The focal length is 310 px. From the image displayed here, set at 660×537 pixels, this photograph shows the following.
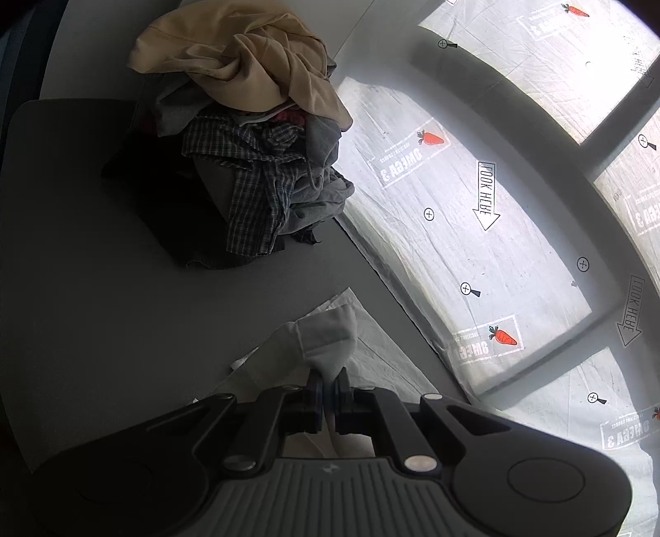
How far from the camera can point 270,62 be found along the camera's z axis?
0.294 metres

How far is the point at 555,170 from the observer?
449 millimetres

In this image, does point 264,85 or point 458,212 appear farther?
point 458,212

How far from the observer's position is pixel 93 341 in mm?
276

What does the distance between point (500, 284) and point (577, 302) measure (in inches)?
7.24

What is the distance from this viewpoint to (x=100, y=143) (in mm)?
409

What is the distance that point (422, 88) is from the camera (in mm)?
575

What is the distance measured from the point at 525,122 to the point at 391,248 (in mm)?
455

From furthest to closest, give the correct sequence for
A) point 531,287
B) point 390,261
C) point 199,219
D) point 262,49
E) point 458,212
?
point 390,261 → point 458,212 → point 531,287 → point 199,219 → point 262,49

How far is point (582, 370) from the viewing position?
1.576 ft

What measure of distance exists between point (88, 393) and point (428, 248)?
713 mm

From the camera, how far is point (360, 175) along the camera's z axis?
748 mm

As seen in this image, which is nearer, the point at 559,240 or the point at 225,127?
the point at 225,127

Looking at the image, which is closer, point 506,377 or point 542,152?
point 542,152

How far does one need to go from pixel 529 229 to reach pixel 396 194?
0.334 m

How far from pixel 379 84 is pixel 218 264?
587mm

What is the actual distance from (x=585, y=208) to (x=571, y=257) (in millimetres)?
105

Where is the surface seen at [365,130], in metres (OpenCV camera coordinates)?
(0.092, -0.430, 0.690)

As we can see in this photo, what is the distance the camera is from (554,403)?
1.747 feet

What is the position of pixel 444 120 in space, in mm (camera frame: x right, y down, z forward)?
(260, -406, 573)

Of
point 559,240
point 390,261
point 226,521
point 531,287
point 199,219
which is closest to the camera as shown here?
point 226,521

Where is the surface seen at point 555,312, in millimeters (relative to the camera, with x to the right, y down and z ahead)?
(472, 25, 516)

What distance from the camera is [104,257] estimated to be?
340 mm
